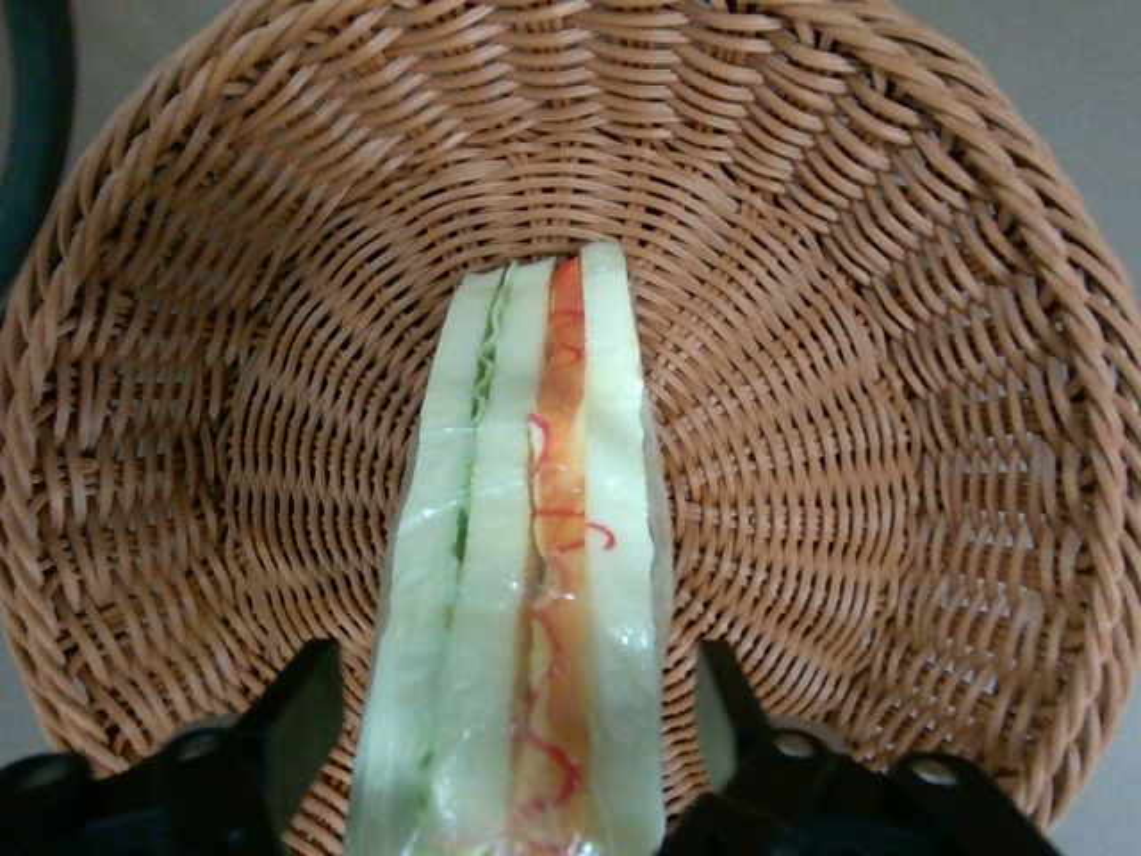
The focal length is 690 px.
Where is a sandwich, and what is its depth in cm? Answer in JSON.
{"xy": [528, 589], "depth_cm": 12.7}
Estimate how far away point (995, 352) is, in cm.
17.7
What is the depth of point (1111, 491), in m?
0.160
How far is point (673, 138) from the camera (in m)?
0.194
